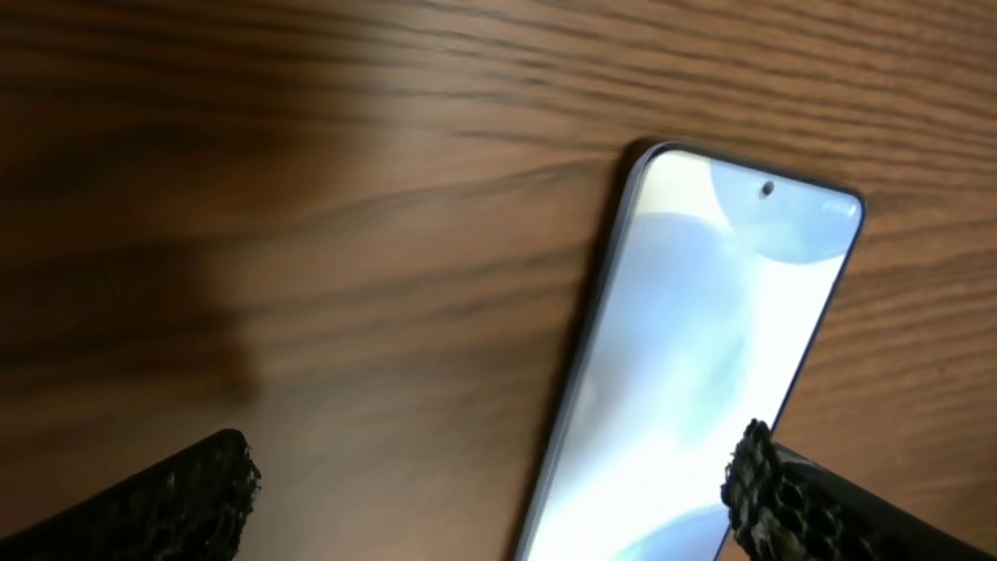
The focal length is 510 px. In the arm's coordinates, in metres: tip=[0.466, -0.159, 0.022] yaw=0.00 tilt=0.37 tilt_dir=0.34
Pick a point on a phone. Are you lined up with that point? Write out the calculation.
Phone: pixel (736, 231)
Where the gripper would land: (451, 380)
Error right in the image: about 0.071 m
Error up in the image: about 0.035 m
Image right, in the arm's axes = (cos(yaw), sin(yaw)) = (cos(0.00), sin(0.00)) = (1.000, 0.000)
Image up, in the arm's axes = (-sin(yaw), cos(yaw)) = (0.000, 1.000)
Move = error right * image right + error up * image up = 0.071 * (1.000, 0.000) + 0.035 * (0.000, 1.000) = (0.071, 0.035) m
New position = tip + move = (0.466, -0.159) + (0.071, 0.035) = (0.537, -0.124) m
Length of the move = sqrt(0.071^2 + 0.035^2) = 0.079 m
Lined up (within 0.02 m)? 0.079 >= 0.02, so no
